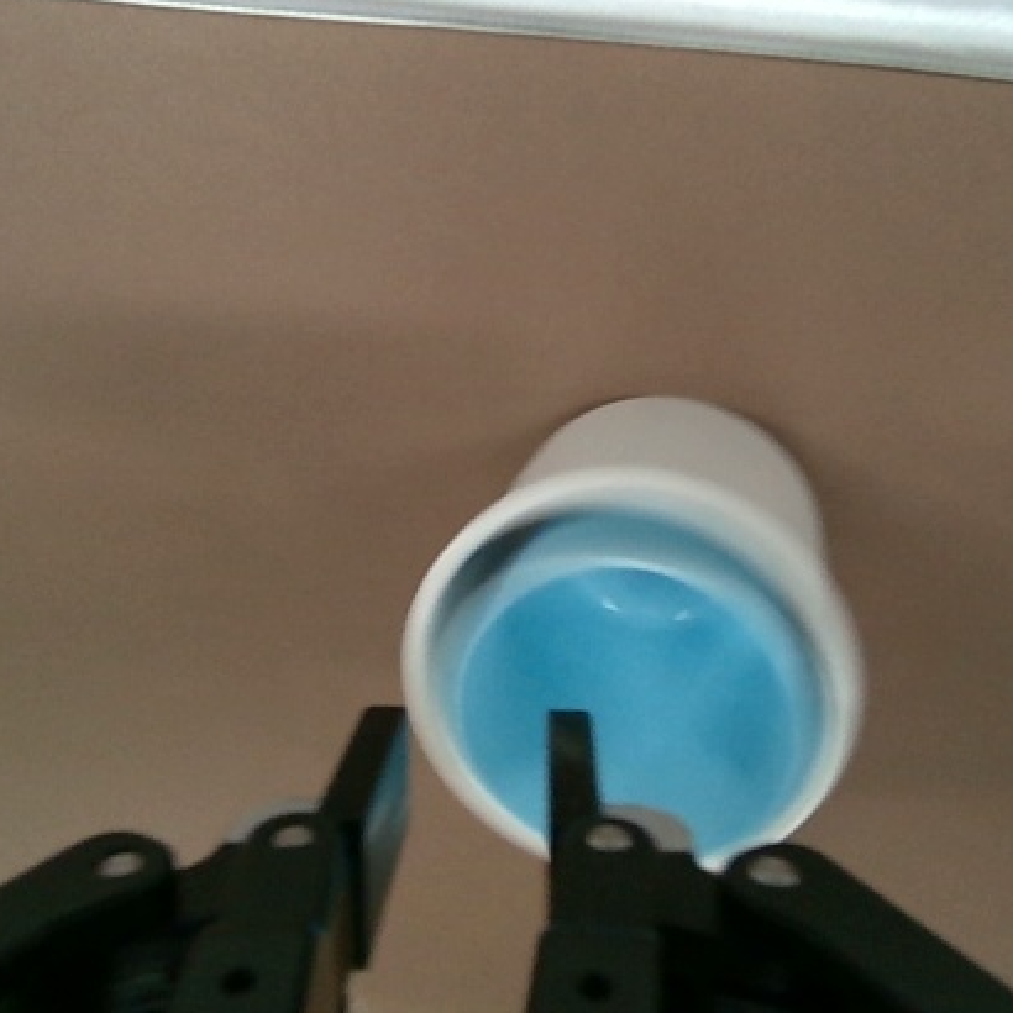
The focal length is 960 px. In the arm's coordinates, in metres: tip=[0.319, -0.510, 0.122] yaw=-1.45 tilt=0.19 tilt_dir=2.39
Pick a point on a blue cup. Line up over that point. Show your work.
Blue cup: pixel (651, 670)
Spot straight below the gripper: (517, 673)
Error right in the image ≈ 0.029 m
Error up in the image ≈ -0.003 m
Image right, in the arm's axes = (cos(yaw), sin(yaw)) = (cos(-1.45), sin(-1.45)) = (0.121, -0.993)
Image up, in the arm's axes = (-sin(yaw), cos(yaw)) = (0.993, 0.121)
Move = error right * image right + error up * image up = 0.029 * (0.121, -0.993) + (-0.003) * (0.993, 0.121) = (0.001, -0.029) m
New position = tip + move = (0.319, -0.510) + (0.001, -0.029) = (0.320, -0.539) m
Length of the move = sqrt(0.001^2 + (-0.029)^2) = 0.029 m
Lined up already (within 0.02 m)? 0.029 >= 0.02, so no
